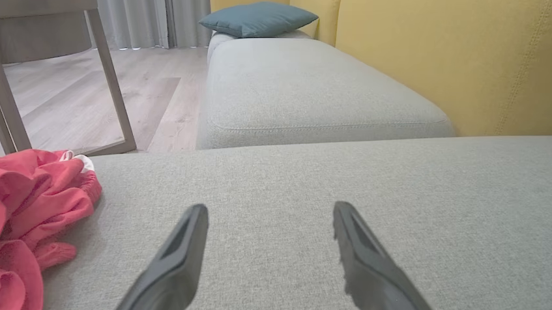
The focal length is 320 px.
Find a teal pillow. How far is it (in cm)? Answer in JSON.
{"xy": [264, 19], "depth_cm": 160.5}
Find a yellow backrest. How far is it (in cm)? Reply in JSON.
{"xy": [510, 28], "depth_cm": 59.2}
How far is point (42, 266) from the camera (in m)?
0.24
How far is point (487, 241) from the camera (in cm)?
27.6
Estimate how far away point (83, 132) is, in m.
1.47
